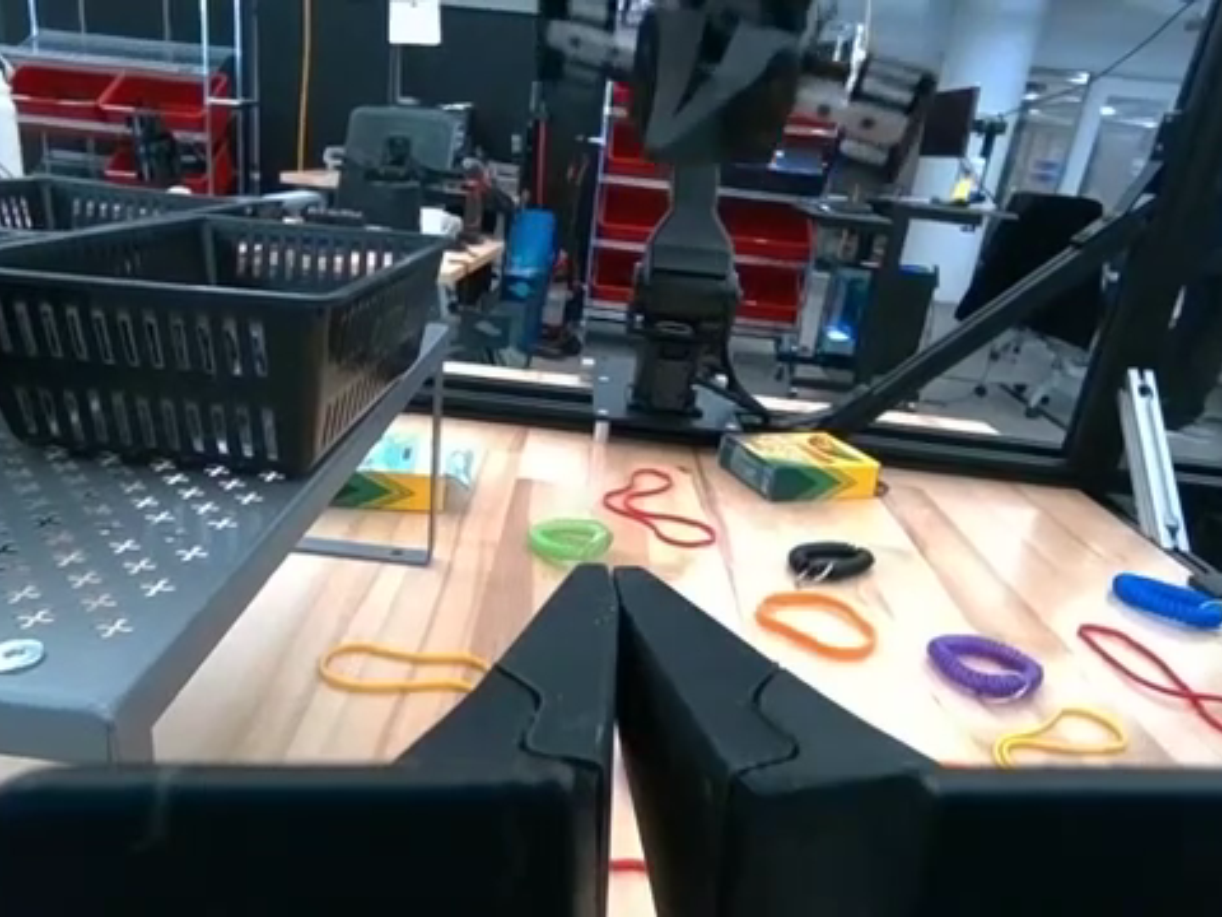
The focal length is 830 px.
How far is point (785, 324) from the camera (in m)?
3.958
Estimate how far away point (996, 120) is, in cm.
356.3
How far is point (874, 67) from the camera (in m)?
0.345
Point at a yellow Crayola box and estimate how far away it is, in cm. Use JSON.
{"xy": [795, 467], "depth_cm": 60.7}
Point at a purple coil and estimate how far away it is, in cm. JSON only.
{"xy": [999, 686], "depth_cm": 40.0}
